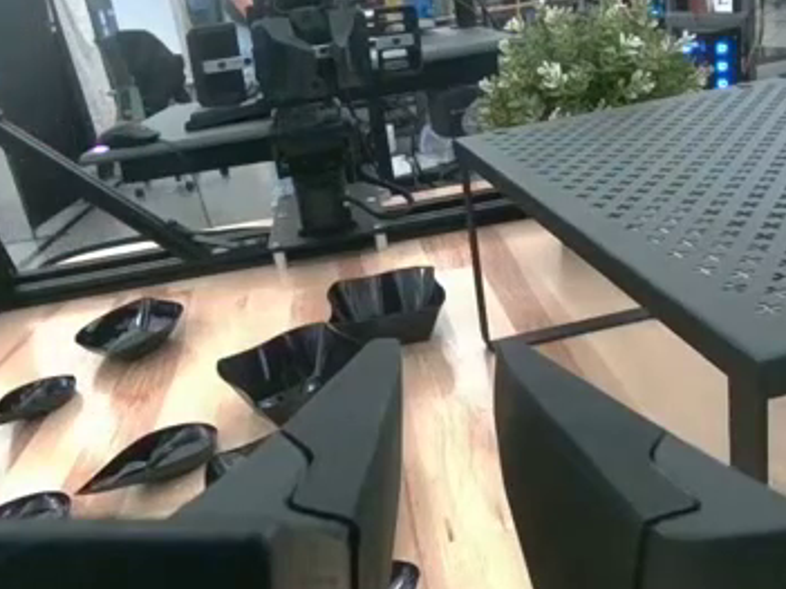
In the left-right direction, the tiny glossy black plate at 171,451 is displaced from the claw by 14 centimeters to the left.
The fingertips would draw level with the tiny glossy black plate at 171,451 after a forward move of 27 centimeters.
